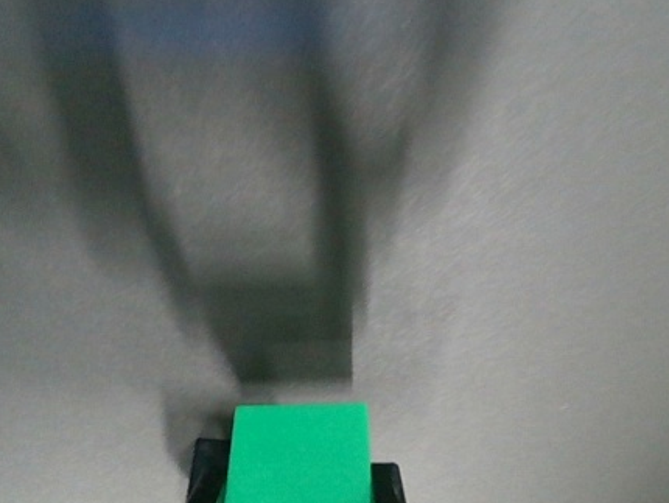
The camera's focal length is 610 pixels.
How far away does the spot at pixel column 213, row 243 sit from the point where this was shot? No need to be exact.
15 cm
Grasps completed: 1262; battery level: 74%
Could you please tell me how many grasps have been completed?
1262 grasps have been completed.
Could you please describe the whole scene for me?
A bright green block sits at the bottom edge of the view, with black gripper fingertips on either side of it. Behind it is a plain grey surface with a dark, blurry shadow stretching up towards the top. There is also a bluish blur along the top edge.
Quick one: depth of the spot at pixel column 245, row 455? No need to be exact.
15 cm
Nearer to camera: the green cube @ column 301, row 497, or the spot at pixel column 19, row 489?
the green cube @ column 301, row 497
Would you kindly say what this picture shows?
It shows a green block between the black fingertips of a gripper, over a plain grey surface with shadows on it.
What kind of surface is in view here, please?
A plain grey surface
